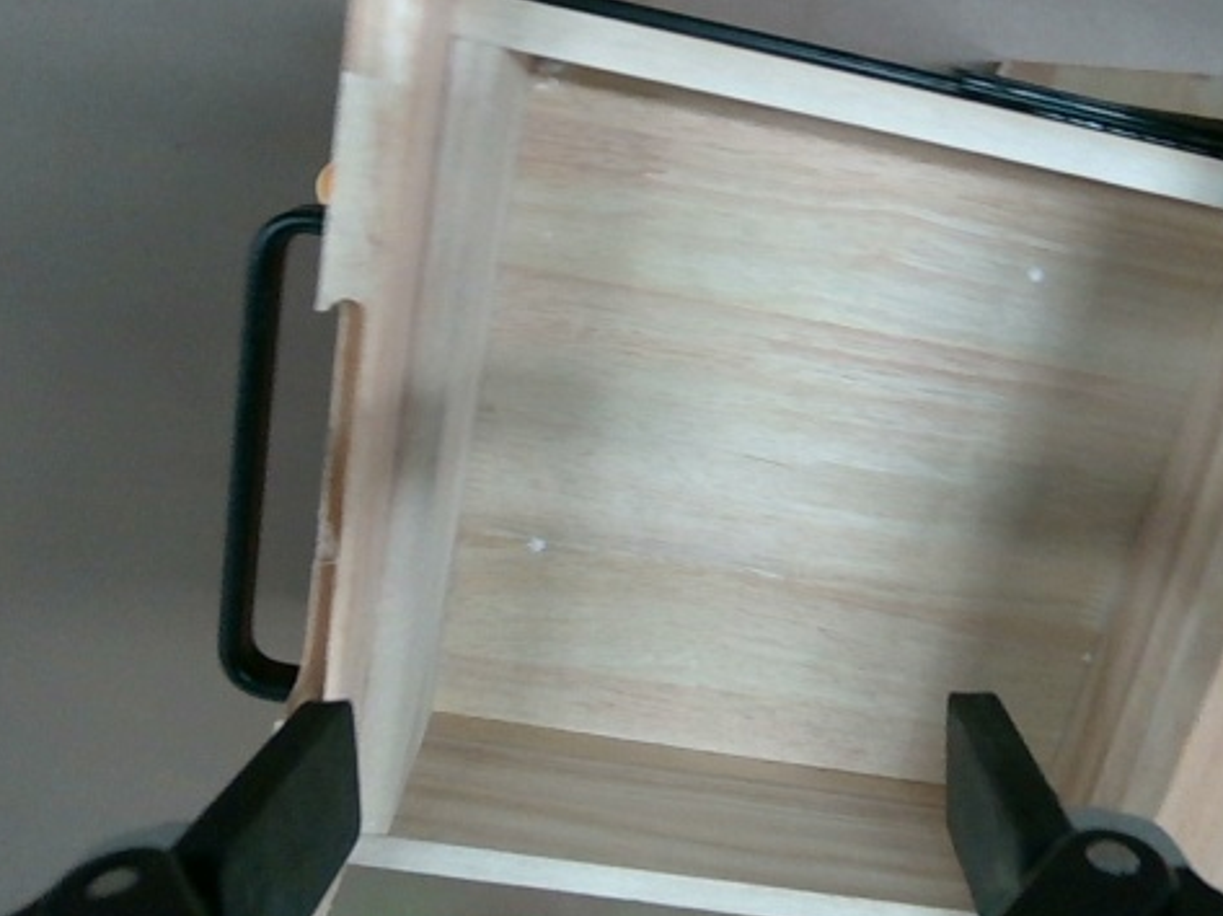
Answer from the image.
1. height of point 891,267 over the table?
About 21.3 cm.
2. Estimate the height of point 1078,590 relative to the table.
About 21.2 cm.
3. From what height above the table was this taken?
About 56.0 cm.
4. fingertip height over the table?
About 41.8 cm.
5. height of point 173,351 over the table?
About 0.0 cm.
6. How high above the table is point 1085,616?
About 21.1 cm.
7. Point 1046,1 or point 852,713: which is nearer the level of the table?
Point 1046,1.
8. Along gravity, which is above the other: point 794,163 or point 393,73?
Point 393,73.
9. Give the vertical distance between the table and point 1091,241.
About 21.4 cm.
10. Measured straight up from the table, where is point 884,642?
About 21.1 cm.
